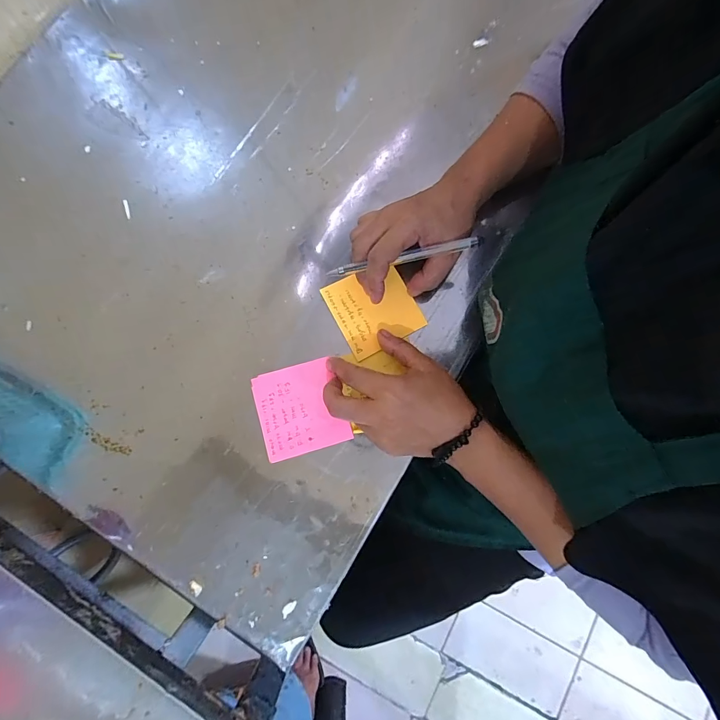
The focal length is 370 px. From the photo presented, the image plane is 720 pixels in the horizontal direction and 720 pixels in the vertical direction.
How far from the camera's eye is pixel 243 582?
0.313 meters

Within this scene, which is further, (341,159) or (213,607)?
(341,159)

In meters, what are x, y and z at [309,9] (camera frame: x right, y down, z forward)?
(-0.057, -0.395, 0.420)

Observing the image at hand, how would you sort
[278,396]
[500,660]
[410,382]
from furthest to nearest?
[500,660] → [278,396] → [410,382]

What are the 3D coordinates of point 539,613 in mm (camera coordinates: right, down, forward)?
(447, 630, 927)

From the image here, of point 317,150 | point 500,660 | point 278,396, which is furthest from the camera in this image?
point 500,660

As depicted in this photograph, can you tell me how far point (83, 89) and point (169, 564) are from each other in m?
0.508

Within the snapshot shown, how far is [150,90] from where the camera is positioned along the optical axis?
1.360 ft

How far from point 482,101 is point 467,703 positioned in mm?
1187

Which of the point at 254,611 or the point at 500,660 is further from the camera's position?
the point at 500,660

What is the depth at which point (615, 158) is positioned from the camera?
232mm

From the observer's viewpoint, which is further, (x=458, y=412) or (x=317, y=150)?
(x=317, y=150)

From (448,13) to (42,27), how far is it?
461 millimetres

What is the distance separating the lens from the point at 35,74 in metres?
0.423

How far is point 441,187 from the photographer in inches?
12.85

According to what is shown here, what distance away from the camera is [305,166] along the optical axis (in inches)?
14.97

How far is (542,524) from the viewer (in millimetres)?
296

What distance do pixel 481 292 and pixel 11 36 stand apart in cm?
58.1

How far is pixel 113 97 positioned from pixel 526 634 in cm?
128.9

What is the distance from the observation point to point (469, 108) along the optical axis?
392 millimetres

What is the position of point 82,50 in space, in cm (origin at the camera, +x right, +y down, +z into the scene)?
(-31.8, -35.5, 42.7)

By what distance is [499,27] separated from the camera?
15.95 inches

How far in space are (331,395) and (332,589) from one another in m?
0.165
